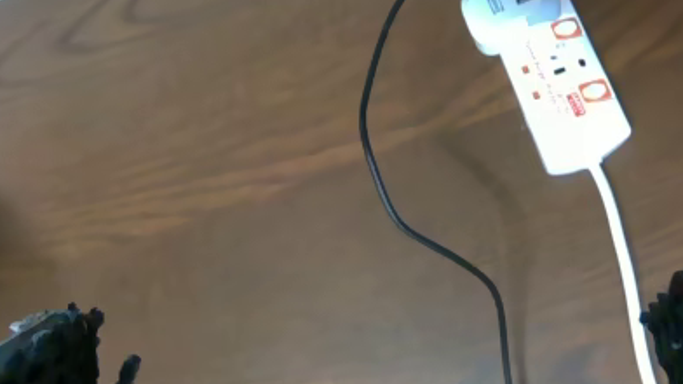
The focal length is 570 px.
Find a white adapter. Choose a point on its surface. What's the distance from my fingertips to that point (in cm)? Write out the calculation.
Where the fingertips would meet: pixel (354, 340), depth ≈ 9.5 cm
White adapter: pixel (525, 23), depth ≈ 40.9 cm
Ahead = object depth − fingertip depth = 40.9 − 9.5 = 31.4 cm
Right of the fingertips ≈ 12.3 cm
Down from the fingertips ≈ -11.3 cm
Total distance = √(ahead² + right² + down²) = √(31.4² + 12.3² + (-11.3)²) = 35.6 cm
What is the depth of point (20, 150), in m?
0.619
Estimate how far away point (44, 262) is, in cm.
56.9
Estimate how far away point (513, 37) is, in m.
0.416
